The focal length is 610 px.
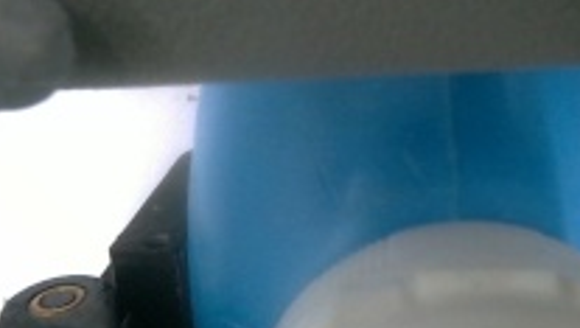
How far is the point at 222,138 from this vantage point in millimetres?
86

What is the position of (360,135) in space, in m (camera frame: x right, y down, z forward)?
(0.009, -0.004, 0.076)

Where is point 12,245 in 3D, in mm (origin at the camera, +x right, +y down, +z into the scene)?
(-141, 41, 327)

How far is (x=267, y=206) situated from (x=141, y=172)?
0.245m

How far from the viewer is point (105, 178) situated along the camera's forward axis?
0.317 meters

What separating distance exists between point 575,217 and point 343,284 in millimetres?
31

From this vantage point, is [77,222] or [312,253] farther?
[77,222]

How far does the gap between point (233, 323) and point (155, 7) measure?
0.152 feet

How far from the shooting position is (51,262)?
1.073 feet

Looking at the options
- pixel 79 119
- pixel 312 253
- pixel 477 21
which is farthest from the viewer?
pixel 79 119

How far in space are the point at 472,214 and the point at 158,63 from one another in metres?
0.041

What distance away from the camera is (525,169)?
0.237 feet

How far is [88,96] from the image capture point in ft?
1.020

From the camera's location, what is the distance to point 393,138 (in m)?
0.075

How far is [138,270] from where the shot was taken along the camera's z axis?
87mm

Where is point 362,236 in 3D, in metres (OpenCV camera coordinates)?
(0.009, 0.009, 0.075)

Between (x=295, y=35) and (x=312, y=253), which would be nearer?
(x=295, y=35)

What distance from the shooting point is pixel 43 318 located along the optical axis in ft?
0.264

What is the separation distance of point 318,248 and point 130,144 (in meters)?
0.251

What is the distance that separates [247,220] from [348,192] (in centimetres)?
1.5

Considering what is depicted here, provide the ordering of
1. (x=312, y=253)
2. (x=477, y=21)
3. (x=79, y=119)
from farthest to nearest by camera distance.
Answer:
(x=79, y=119) → (x=312, y=253) → (x=477, y=21)

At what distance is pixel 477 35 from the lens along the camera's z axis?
0.162 feet

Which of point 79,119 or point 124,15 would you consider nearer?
point 124,15
